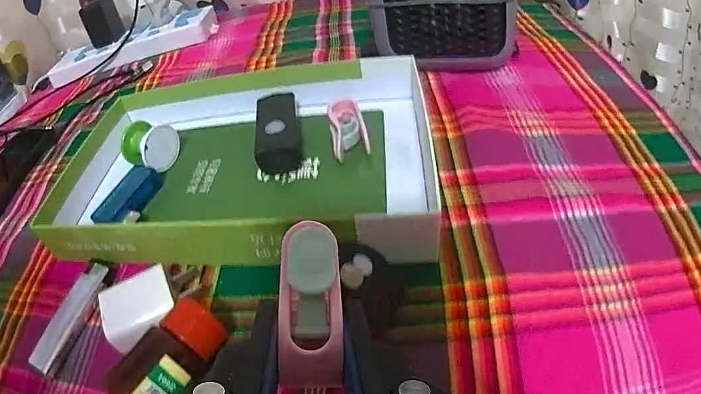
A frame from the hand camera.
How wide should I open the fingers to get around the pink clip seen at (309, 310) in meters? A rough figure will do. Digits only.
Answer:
0.02
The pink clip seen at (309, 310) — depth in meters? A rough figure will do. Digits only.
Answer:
0.11
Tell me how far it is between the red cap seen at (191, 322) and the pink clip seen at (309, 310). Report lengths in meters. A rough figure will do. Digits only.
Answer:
0.07
